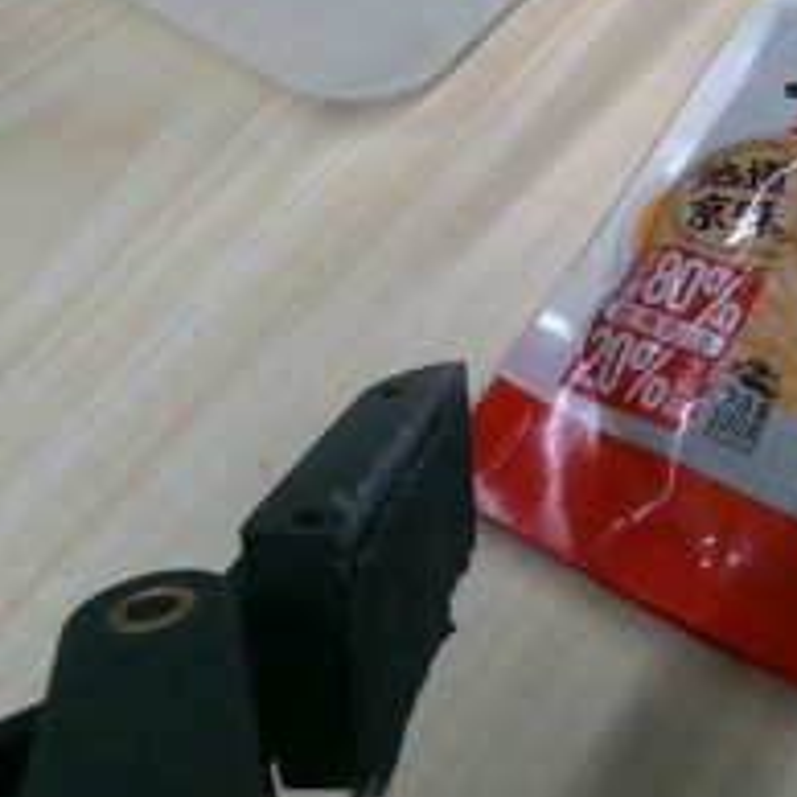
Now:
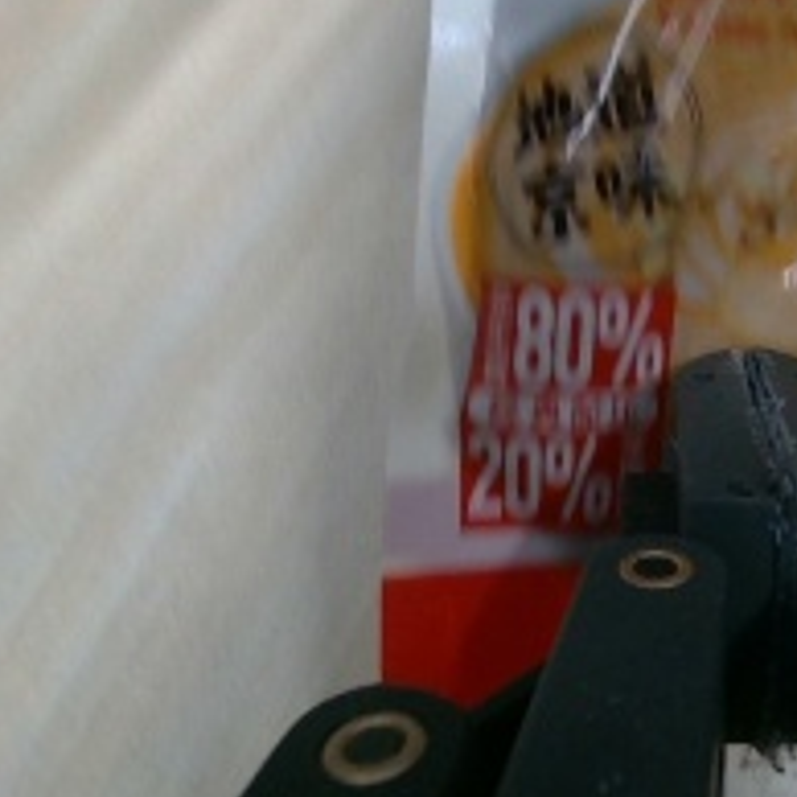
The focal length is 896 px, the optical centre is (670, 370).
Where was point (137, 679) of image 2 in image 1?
[524, 618]
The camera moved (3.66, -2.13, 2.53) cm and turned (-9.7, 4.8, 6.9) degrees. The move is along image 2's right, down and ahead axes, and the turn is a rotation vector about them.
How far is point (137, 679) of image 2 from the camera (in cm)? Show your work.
Match in image 1: (524, 618)
Lens distortion: small
With the camera's turn undone = (524, 618) rotated by (9.7, -4.8, -6.9) degrees = (473, 483)
Shift in x = 473 - 137 = 336 px
Pixels from centre = 473 - 670 = -197 px
Depth = (focal length × move right - pixels from centre × move ahead) / shift = (896 × 3.66 - (-197) × 2.53) / 336 = (3279.36 - (-498.41)) / 336 = 3777.77 / 336 = 11.2 cm
